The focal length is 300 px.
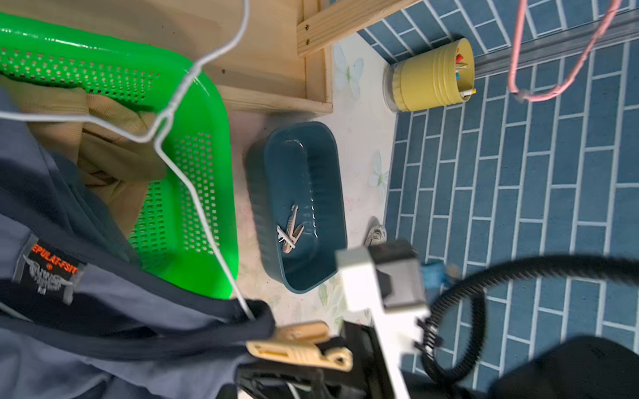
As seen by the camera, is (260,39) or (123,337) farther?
(260,39)

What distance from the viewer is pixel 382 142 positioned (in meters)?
0.769

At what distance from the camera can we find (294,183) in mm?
533

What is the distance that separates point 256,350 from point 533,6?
72.0 cm

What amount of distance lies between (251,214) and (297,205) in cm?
9.6

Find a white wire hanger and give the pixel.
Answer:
(195,68)

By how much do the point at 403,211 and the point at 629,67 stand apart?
0.450m

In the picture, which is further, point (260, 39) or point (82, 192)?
point (260, 39)

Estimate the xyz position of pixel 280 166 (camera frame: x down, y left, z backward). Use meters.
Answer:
(-0.051, 0.070, -0.505)

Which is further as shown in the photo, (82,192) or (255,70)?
(255,70)

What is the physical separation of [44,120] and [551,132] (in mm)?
822

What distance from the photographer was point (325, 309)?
0.620m

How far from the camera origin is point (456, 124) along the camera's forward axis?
0.794 metres

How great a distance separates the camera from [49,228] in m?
0.176

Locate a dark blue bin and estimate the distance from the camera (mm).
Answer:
(298,207), 543 mm

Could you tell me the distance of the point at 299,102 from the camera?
18.71 inches

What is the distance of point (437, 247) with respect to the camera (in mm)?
772

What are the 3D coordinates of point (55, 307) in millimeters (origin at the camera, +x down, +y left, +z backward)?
(73, 191, -188)

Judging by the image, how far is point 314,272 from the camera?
1.730 feet
